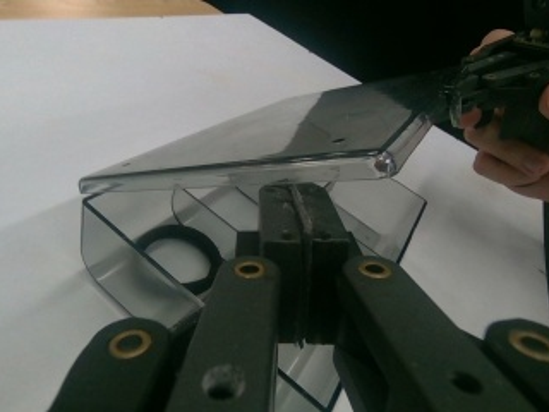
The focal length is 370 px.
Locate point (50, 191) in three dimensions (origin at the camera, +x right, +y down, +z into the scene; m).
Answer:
(-0.126, -0.008, 0.200)

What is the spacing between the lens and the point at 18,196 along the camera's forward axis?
7.45 inches

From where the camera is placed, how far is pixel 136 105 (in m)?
0.29

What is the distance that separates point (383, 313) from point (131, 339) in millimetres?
41

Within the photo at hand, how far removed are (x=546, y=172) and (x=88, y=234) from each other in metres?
0.31

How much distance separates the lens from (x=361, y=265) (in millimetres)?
76

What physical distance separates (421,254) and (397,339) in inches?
10.20

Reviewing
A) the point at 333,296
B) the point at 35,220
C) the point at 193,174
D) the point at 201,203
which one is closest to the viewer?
the point at 333,296

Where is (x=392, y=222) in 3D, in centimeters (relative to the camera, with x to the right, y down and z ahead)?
(8.7, 1.2, 28.4)

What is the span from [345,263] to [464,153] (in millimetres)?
496

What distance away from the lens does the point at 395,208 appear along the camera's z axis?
27.5cm

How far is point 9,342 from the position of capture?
0.459 feet

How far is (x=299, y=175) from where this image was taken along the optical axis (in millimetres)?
105

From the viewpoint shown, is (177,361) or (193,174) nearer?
(177,361)

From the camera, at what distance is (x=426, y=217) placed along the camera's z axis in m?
0.34

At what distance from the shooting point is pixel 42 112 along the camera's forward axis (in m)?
0.24

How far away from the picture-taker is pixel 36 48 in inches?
11.73

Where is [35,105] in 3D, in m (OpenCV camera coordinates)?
(-0.166, -0.070, 0.246)

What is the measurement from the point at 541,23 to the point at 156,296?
29.0 centimetres

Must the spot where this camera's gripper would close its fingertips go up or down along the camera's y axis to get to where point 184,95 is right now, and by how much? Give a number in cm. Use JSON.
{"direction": "up", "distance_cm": 10.4}

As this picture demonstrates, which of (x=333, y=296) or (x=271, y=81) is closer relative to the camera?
(x=333, y=296)

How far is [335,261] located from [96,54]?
0.34m

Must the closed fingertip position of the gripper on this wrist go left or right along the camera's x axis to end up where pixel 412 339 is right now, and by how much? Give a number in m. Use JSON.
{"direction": "right", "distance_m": 0.018}

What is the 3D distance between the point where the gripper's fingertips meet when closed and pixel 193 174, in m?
0.04

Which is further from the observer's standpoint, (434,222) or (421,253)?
(434,222)

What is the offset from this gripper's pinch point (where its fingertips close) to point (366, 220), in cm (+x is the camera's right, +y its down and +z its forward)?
(6.7, 0.9, 17.9)

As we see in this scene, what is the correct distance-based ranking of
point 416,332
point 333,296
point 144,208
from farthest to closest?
point 144,208
point 333,296
point 416,332
